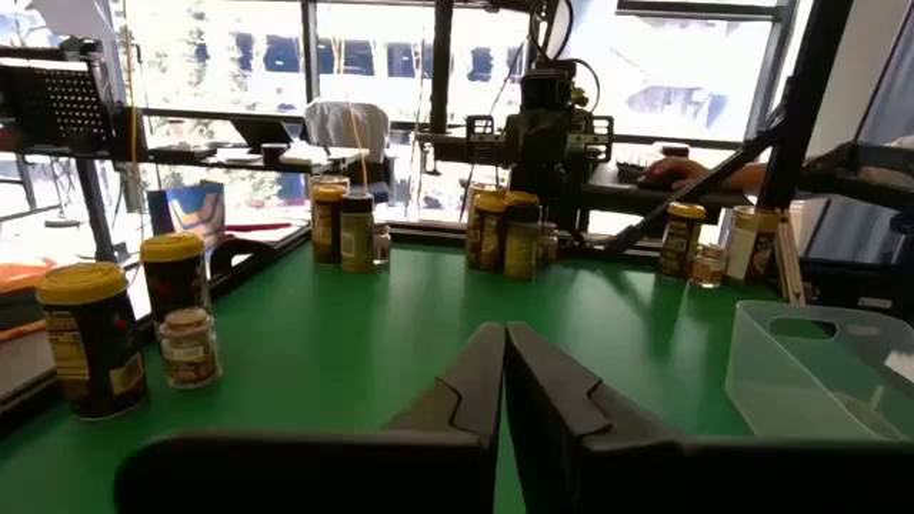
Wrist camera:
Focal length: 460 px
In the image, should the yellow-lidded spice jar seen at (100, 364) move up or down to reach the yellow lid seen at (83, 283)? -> up
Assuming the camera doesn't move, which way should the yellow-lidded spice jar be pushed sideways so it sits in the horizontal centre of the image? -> right
